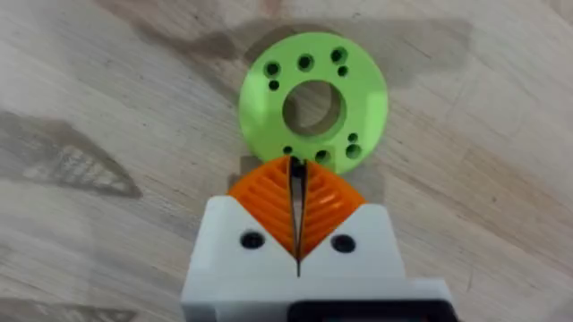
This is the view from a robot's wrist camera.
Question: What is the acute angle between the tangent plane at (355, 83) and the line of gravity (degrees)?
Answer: 87 deg

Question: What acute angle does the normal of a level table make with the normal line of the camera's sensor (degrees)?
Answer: 17 deg

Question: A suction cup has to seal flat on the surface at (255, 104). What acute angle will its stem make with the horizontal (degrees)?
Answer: 32 deg

